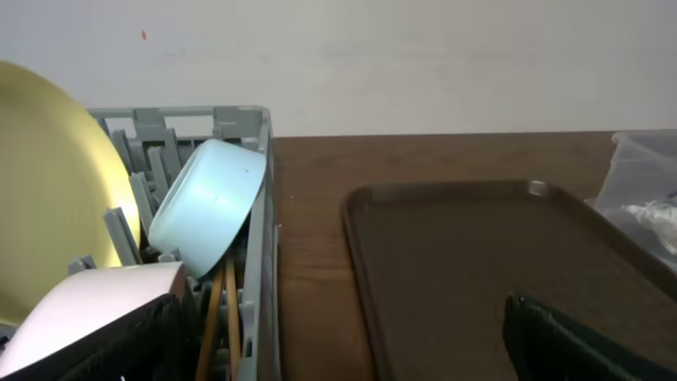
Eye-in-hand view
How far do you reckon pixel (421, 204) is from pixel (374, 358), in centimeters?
I get 21.5 cm.
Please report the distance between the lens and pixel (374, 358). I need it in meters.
Depth: 0.254 m.
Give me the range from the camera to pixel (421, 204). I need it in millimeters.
Depth: 425 mm.
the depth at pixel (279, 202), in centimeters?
It's 43.1 cm away.
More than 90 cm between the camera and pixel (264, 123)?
no
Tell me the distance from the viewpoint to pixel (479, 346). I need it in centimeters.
Roughly 26.4 cm from the viewpoint.
